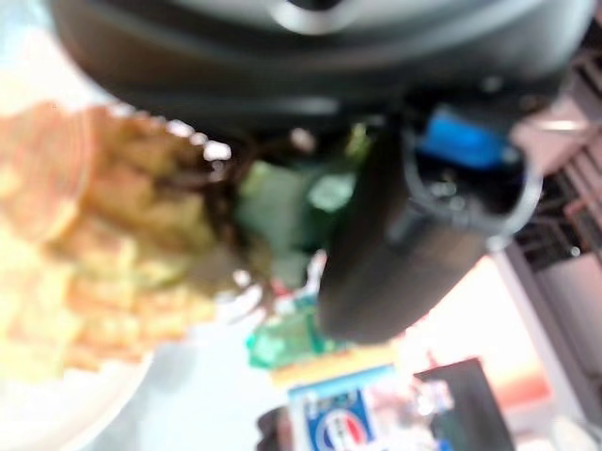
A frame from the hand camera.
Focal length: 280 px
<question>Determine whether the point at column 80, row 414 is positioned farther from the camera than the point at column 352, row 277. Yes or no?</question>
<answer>yes</answer>
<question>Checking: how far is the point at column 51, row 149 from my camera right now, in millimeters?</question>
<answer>88</answer>
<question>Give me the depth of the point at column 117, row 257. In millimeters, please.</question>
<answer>89</answer>
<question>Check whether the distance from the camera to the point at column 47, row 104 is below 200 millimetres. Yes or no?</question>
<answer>yes</answer>
